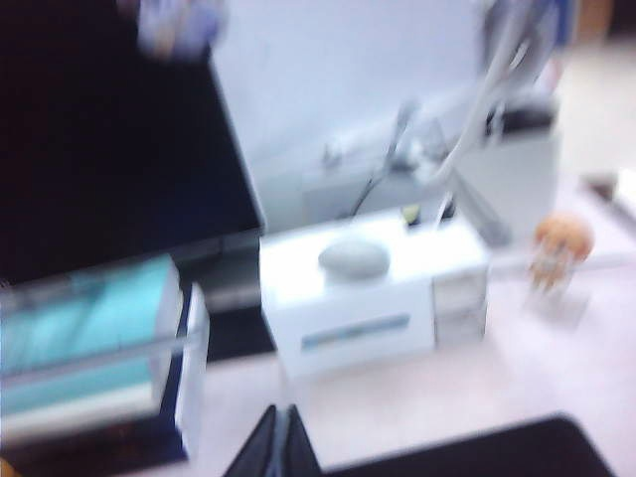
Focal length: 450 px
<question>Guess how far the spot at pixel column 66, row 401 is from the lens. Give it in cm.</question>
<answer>45.3 cm.</answer>
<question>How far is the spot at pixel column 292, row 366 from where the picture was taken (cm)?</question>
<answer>49.9 cm.</answer>
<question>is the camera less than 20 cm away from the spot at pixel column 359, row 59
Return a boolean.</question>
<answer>False</answer>
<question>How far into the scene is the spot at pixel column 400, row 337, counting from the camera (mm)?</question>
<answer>496 mm.</answer>
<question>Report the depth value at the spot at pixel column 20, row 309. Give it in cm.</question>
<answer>59.5 cm.</answer>
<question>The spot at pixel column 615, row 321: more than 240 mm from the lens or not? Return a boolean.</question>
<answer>True</answer>
